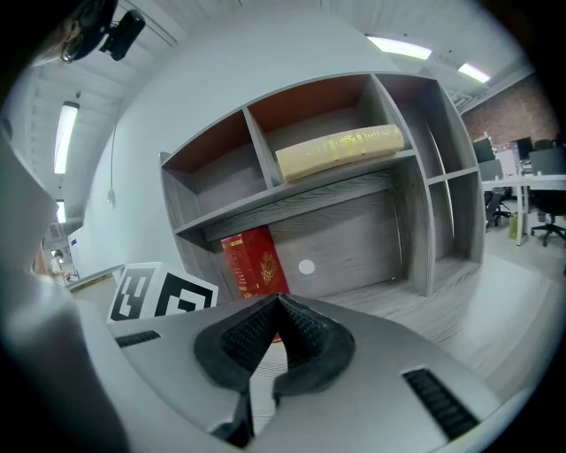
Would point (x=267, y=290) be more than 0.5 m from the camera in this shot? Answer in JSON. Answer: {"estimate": false}
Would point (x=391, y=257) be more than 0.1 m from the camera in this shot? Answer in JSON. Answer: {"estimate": true}
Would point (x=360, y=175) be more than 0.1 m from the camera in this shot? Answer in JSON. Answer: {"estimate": true}
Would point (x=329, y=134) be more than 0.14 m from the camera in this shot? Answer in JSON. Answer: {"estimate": true}
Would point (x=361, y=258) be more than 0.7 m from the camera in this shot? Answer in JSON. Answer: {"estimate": false}
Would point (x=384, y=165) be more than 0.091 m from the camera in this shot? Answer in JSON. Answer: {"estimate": true}
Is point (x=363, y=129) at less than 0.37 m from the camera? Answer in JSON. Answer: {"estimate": true}
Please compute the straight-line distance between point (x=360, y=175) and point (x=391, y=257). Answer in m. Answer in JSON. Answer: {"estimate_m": 0.257}
